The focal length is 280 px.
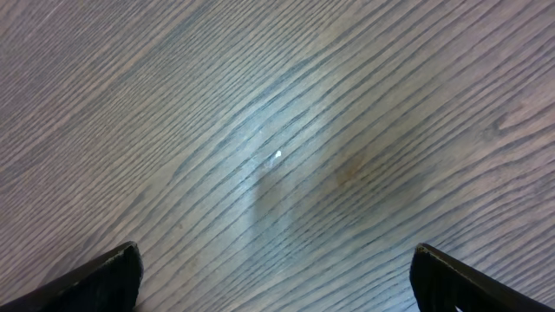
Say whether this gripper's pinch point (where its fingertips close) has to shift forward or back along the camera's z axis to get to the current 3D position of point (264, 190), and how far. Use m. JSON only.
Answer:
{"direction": "forward", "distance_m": 0.124}

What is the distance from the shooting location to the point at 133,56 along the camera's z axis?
0.753ft

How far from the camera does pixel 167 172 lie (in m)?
0.230

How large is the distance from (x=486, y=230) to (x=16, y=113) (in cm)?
39.4

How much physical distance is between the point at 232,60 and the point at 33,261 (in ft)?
0.839

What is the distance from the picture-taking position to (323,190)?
0.211m

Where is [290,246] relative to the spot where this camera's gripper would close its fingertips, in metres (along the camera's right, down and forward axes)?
(0.012, 0.036, 0.122)

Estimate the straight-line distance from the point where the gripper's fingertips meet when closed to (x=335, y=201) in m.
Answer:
0.124

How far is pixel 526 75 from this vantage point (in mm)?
188

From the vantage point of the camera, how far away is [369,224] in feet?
0.680

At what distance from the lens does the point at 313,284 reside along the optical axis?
21.6 cm

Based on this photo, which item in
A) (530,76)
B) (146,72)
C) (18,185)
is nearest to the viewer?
(530,76)

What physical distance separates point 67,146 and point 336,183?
9.08 inches

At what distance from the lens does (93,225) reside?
243mm

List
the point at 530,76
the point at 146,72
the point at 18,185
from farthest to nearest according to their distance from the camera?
the point at 18,185
the point at 146,72
the point at 530,76

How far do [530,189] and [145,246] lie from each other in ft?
0.960

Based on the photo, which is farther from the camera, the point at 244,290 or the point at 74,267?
the point at 74,267

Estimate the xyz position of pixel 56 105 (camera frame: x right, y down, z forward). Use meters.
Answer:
(-0.190, -0.043, 0.242)

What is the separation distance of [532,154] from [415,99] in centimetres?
8.5

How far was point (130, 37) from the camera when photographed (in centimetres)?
22.9

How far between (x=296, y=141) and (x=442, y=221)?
12.0 centimetres

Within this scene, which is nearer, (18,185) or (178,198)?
(178,198)

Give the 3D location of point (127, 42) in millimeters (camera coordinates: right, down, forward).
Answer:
(-121, -92, 230)

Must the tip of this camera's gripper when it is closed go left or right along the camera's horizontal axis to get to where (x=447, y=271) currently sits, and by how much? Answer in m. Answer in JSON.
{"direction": "right", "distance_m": 0.047}

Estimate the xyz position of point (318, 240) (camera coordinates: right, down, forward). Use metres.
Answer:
(0.033, 0.065, 0.214)

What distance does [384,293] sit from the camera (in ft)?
0.683

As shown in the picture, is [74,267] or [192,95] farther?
[74,267]
